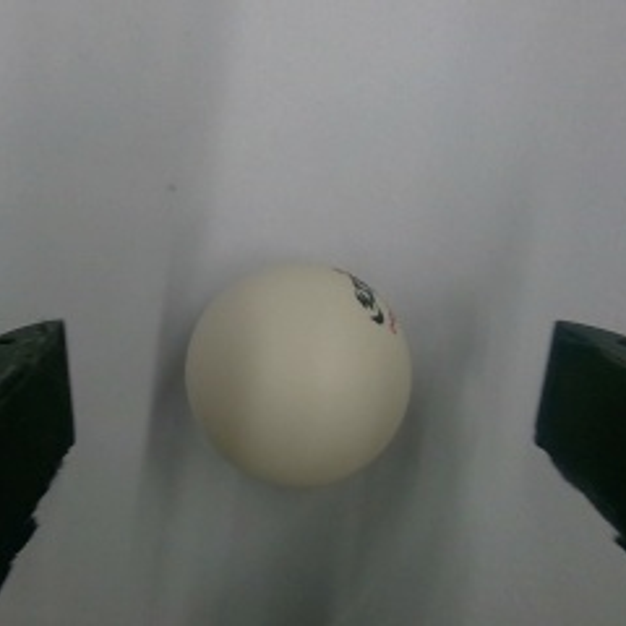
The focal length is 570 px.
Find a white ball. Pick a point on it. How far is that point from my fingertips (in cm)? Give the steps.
Where the fingertips would meet: pixel (303, 350), depth ≈ 11.4 cm
White ball: pixel (298, 379), depth ≈ 8.9 cm
Forward = object depth - fingertip depth = 8.9 - 11.4 = -2.5 cm
Right of the fingertips ≈ -0.3 cm
Down from the fingertips ≈ 0.3 cm
Distance = √(forward² + right² + down²) = √((-2.5)² + (-0.3)² + 0.3²) = 2.5 cm
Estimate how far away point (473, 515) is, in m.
0.127
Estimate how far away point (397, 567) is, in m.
0.129
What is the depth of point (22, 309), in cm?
12.9
